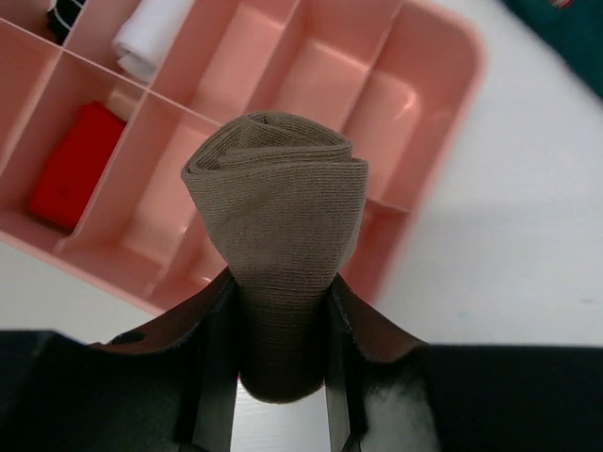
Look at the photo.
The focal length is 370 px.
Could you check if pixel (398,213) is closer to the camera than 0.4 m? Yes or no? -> Yes.
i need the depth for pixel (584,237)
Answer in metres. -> Around 0.301 m.
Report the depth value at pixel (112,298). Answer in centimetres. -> Around 29.2 cm.
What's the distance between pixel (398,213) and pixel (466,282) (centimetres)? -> Around 11.4 cm.
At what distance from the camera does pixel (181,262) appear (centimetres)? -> Around 24.7 cm.
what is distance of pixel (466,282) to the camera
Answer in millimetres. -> Around 299 mm.
